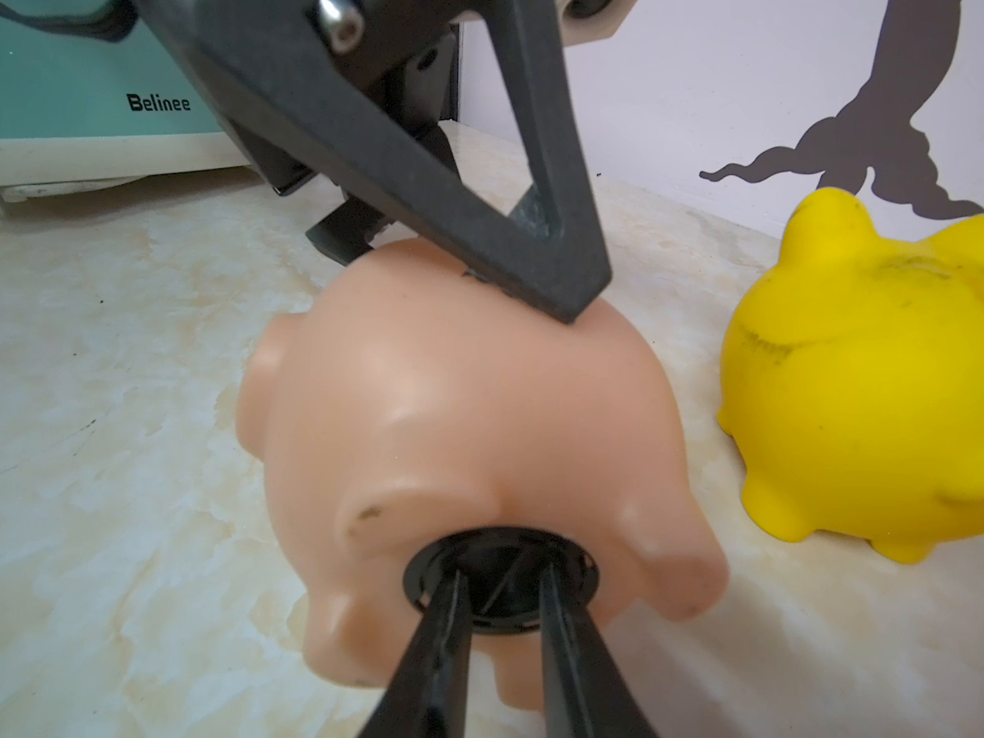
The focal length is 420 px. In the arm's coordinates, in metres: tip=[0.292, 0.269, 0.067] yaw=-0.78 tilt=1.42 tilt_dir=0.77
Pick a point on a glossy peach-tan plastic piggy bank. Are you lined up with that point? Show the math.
Glossy peach-tan plastic piggy bank: at (460, 414)
Going straight down, the gripper lands at: (507, 597)
Offset right in the image ≈ -0.013 m
Offset up in the image ≈ 0.010 m
Image right, in the arm's axes = (cos(yaw), sin(yaw)) = (cos(-0.78), sin(-0.78)) = (0.711, -0.703)
Image up, in the arm's axes = (-sin(yaw), cos(yaw)) = (0.703, 0.711)
Move = offset right · image right + offset up · image up = -0.013 · (0.711, -0.703) + 0.010 · (0.703, 0.711) = (-0.002, 0.016) m
Goal = tip + move = (0.292, 0.269) + (-0.002, 0.016) = (0.290, 0.285) m
Length of the move = √((-0.002)² + 0.016²) = 0.016 m
Lined up (within 0.02 m)? 0.016 < 0.02, so yes
